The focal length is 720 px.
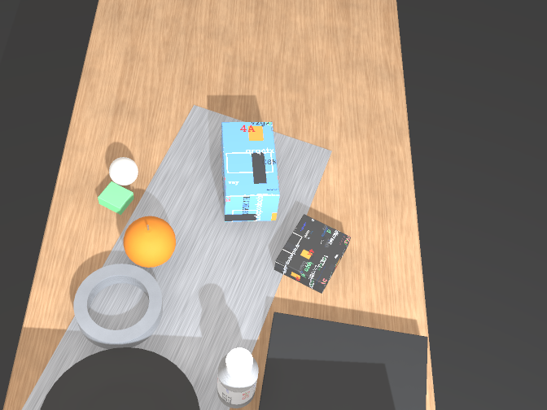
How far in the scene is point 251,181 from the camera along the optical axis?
976 mm

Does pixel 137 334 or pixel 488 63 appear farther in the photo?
pixel 488 63

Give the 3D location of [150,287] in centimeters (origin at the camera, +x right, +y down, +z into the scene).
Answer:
(-15.5, 10.5, 92.5)

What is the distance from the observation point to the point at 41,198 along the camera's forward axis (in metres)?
1.823

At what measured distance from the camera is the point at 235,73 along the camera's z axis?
1.170m

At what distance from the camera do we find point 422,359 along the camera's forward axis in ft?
2.940

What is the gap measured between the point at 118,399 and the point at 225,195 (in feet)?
0.945

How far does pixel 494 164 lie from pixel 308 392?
51.85 inches

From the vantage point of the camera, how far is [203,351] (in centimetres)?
90.9

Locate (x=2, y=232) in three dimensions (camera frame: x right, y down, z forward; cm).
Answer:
(-65.0, 6.6, 176.3)

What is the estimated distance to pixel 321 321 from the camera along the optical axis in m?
0.914

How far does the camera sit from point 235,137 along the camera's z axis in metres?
1.014

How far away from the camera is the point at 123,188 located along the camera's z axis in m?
1.012

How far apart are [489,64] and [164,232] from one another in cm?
158.3

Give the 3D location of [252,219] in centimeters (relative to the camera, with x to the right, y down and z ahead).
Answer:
(-2.9, 2.0, 101.4)

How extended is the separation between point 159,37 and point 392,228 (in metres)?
0.504

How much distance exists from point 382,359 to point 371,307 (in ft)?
0.287

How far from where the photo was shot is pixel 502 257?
1837mm

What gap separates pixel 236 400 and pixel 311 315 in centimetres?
16.1
